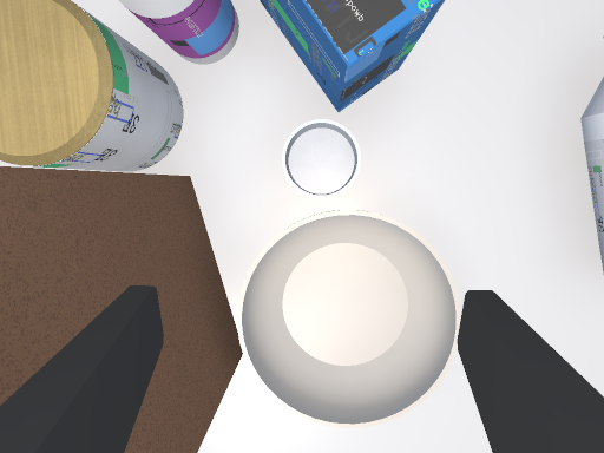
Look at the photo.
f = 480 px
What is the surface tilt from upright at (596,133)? 7°.
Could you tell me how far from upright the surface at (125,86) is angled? 0°.
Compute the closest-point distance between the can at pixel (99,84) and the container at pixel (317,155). 6.7 cm.
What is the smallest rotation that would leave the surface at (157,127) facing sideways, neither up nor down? 0°.
